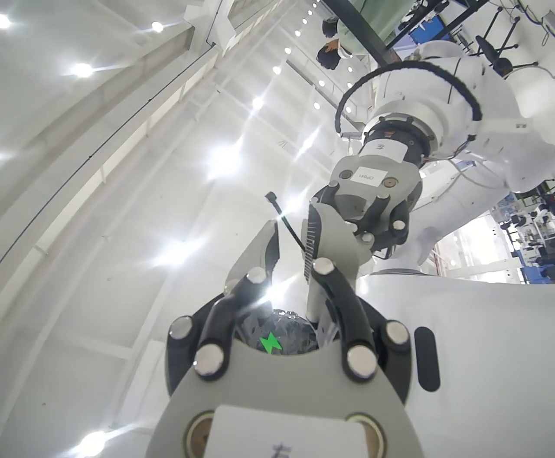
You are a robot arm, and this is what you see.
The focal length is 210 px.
> From this vantage point, how far off is point 223,138? No need to be exact. Reply in plain English.
In camera coordinates, point 223,138 has a depth of 4.2 meters.
> the depth at point 435,287? No need to be exact. Reply in plain English.
The camera is separated from point 435,287 by 0.3 meters.
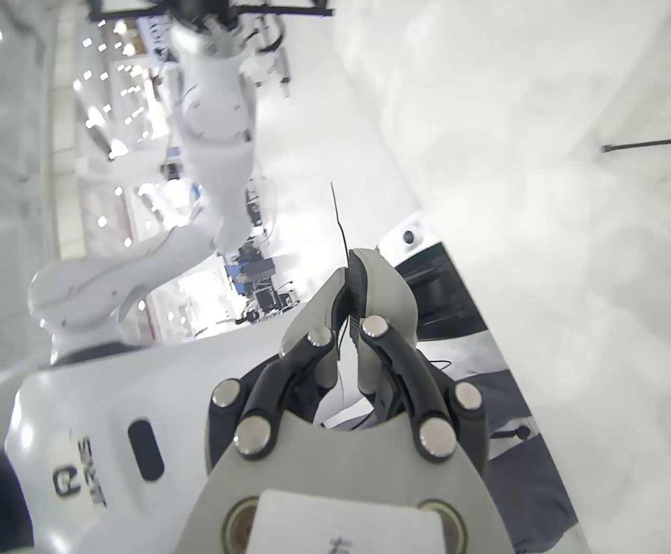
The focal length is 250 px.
> From this vantage point, how far off is point 77,268? No need to be exact. Reply in plain English.
In camera coordinates, point 77,268 has a depth of 0.3 meters.
> the depth at point 148,249? No need to be exact. Reply in plain English.
The camera is separated from point 148,249 by 0.4 meters.
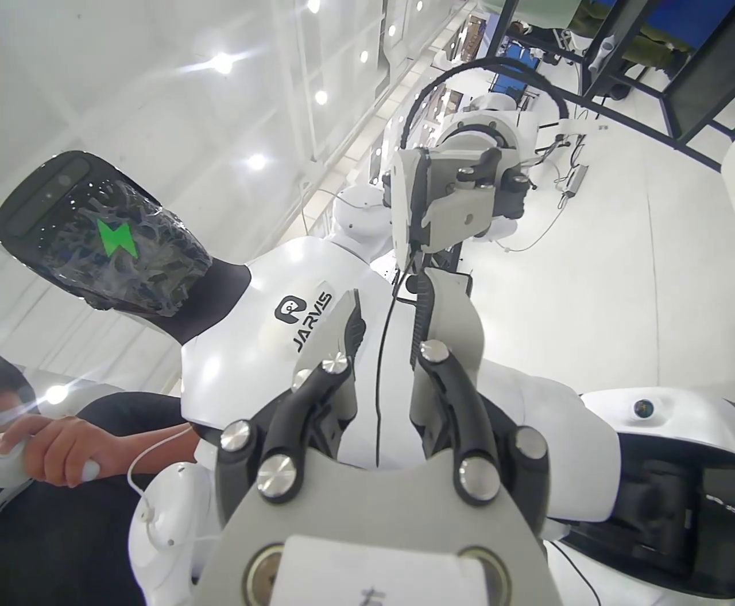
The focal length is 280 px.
> From this vantage point, how far off is point 219,308? No need to be exact. Reply in plain English.
In camera coordinates, point 219,308 has a depth of 0.3 meters.
> the depth at point 545,411? No need to be exact. Reply in plain English.
The camera is separated from point 545,411 by 0.4 meters.
